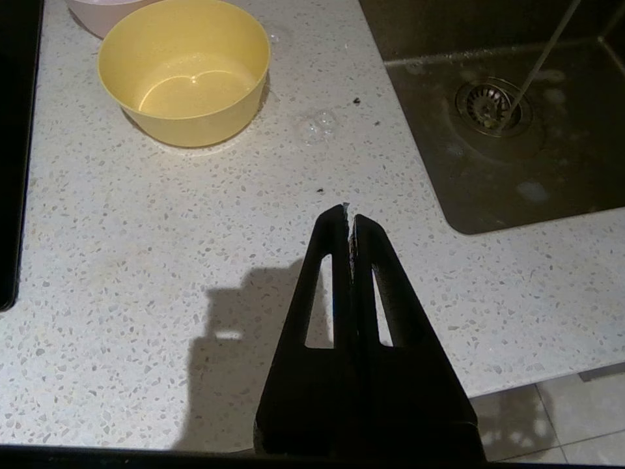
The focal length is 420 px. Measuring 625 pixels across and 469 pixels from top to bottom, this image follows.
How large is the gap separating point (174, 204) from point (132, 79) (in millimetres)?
116

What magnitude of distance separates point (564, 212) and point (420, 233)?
1.217ft

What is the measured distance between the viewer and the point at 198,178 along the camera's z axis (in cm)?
31.2

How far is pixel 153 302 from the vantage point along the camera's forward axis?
26.7 centimetres

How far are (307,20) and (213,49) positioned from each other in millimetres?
98

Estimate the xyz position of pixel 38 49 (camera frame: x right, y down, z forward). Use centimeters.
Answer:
(-23.5, -15.8, 35.9)

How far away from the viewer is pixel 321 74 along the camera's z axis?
0.367m

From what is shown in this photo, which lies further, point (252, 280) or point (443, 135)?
point (443, 135)

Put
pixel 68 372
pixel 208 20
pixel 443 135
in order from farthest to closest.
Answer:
pixel 443 135
pixel 208 20
pixel 68 372

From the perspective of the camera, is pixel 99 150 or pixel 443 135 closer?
pixel 99 150

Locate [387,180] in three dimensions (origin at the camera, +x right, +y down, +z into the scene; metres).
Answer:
(0.056, -0.040, 0.322)

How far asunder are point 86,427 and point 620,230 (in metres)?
0.378

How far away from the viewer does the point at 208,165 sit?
317 mm

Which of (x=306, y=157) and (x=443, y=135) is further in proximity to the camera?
(x=443, y=135)

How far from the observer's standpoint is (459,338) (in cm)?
26.9

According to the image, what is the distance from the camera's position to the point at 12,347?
25.1 centimetres

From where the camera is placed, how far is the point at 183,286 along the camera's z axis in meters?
0.272

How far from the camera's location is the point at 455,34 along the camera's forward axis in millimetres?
673

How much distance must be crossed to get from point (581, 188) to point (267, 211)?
1.626ft

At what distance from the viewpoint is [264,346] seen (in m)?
0.258

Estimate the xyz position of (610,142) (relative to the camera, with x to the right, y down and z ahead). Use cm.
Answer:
(43.5, -13.4, 62.6)

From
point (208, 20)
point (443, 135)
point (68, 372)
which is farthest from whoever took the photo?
point (443, 135)

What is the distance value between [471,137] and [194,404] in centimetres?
54.4
